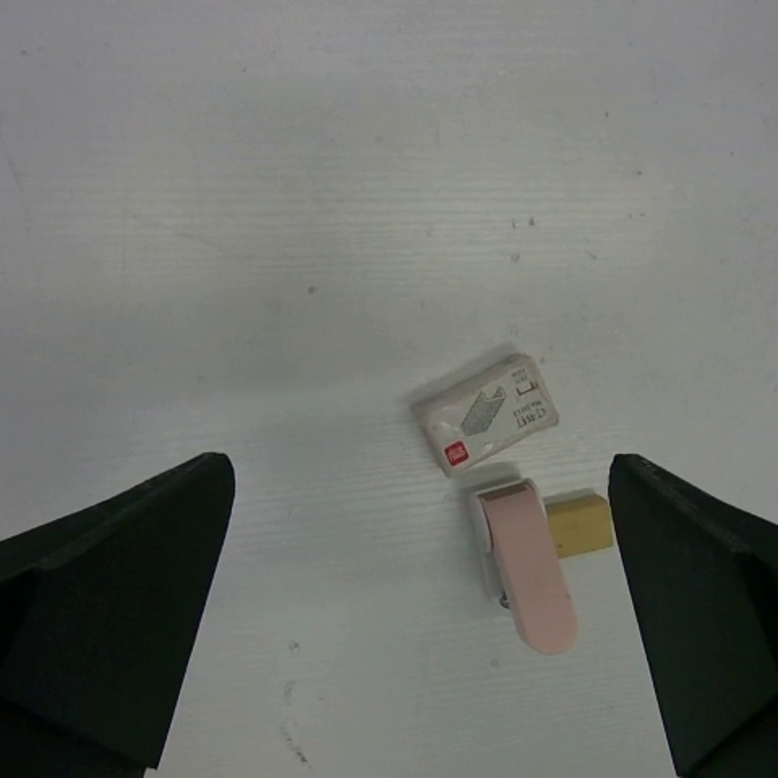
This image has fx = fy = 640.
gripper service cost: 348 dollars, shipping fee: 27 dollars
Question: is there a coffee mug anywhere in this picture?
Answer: no, there's no coffee mug in view.

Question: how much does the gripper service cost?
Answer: 348 dollars

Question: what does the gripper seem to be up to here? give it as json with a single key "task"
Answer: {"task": "reaching toward small items on a white surface, maybe to pick one up"}

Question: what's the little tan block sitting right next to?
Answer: a pink and white stapler-like thing

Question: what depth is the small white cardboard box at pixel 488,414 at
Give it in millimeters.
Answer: 258

